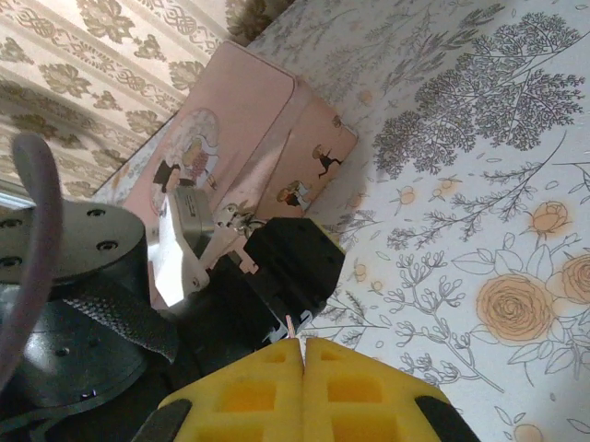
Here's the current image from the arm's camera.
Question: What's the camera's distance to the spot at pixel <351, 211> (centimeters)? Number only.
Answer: 30.7

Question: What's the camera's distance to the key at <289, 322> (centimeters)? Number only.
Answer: 18.7

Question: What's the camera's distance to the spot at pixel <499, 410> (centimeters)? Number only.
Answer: 19.5

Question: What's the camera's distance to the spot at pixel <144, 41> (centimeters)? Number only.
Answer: 52.8

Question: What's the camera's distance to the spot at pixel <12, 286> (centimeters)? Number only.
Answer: 9.9

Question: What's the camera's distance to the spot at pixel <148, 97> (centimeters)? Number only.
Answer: 61.7

